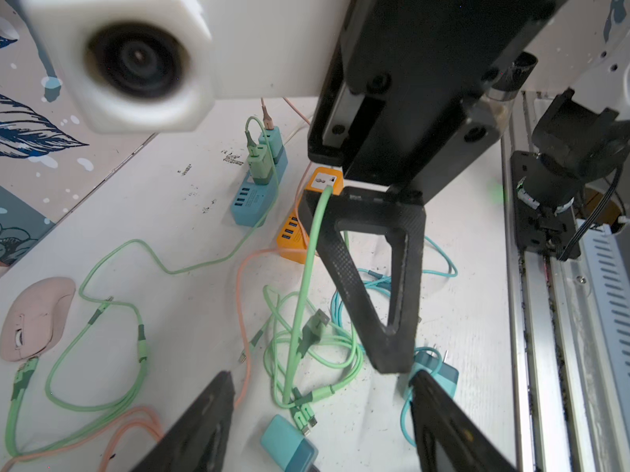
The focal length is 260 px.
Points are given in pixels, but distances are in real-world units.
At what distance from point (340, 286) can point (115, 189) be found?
1.870ft

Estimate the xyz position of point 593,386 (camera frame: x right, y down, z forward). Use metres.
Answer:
(0.283, 0.143, 0.265)

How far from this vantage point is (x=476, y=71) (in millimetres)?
88

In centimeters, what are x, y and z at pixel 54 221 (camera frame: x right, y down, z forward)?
(-48.3, -2.6, 50.1)

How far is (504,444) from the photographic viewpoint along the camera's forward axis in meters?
0.25

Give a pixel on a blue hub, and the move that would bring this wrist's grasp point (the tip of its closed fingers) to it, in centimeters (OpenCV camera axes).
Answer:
[259,192], offset (-9.1, -11.4, 33.1)

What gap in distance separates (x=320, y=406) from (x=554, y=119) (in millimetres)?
414

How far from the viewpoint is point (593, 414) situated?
0.25 metres

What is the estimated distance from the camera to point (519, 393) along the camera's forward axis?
27.0 cm

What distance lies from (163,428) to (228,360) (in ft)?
0.27

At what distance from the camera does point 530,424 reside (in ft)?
0.84

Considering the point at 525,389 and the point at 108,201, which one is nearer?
the point at 525,389

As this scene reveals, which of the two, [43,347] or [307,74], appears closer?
[307,74]

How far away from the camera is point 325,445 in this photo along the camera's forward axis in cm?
26.4

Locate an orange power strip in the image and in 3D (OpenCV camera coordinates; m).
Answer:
(296, 237), at (-0.026, 0.001, 0.370)

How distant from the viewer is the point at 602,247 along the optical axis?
1.141 ft

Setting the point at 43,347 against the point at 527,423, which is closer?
the point at 527,423

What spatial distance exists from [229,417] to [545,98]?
763mm

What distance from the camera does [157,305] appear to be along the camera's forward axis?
36.6 centimetres

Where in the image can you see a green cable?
(26, 369)
